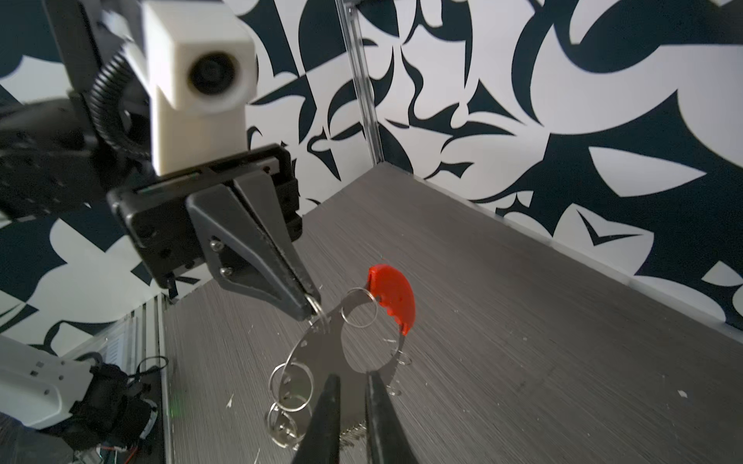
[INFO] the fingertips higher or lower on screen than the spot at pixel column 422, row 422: Higher.
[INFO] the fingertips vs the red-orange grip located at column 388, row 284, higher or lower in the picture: Lower.
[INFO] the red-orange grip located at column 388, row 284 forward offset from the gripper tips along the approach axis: 7.9 cm.
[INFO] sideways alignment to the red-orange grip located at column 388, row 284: Right 2.4 cm.
